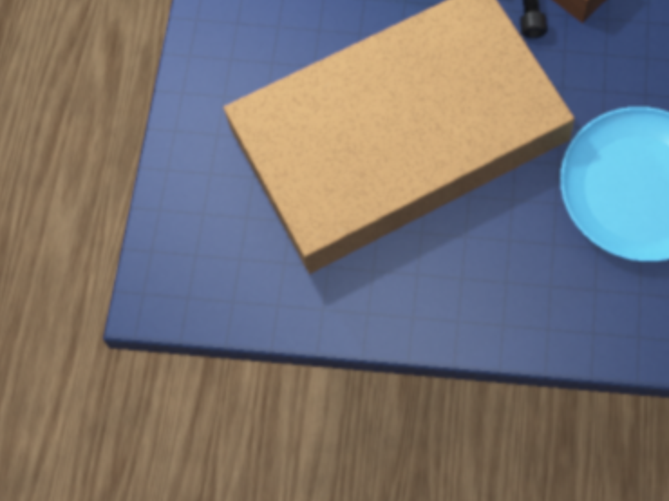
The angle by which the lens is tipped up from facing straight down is 20°.
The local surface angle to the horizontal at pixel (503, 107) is 0°.
